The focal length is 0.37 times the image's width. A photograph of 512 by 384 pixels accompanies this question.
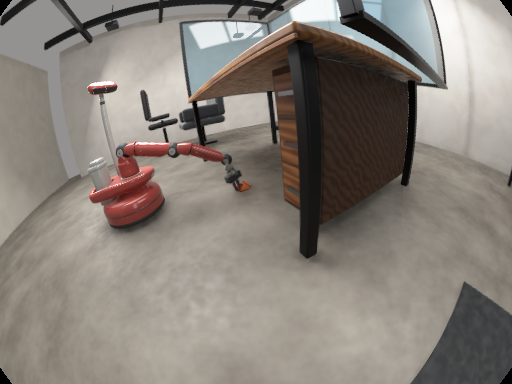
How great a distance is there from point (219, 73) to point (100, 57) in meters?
4.651

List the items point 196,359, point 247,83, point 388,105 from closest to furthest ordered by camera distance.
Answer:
point 196,359 < point 388,105 < point 247,83

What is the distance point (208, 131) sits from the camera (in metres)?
4.509

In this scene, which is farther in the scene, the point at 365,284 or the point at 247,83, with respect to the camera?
the point at 247,83

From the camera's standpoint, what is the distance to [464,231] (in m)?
0.525

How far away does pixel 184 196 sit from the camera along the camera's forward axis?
134.3 centimetres

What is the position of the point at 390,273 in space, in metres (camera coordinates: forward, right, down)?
(0.517, 0.494, 0.299)

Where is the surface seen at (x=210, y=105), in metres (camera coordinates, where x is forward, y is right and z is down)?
(2.666, -0.715, -1.359)

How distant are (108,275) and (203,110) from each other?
2606 mm

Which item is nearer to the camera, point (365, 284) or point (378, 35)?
point (378, 35)

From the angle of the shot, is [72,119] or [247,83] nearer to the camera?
[247,83]

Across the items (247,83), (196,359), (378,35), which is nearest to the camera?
(378,35)

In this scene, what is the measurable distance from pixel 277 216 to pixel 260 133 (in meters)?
2.823

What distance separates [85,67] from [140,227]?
476.9 cm

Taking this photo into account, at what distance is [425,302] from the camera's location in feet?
1.179

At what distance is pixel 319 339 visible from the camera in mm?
386

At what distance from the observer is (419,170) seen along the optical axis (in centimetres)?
122.6

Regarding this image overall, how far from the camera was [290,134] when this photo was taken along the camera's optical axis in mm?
689

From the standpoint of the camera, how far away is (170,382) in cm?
28.0

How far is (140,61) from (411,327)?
5.439 metres

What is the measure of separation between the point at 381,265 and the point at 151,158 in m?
3.562

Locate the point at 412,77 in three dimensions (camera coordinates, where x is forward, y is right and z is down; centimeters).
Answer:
(63.9, 87.2, -63.8)

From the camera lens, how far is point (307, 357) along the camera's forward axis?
0.344 meters
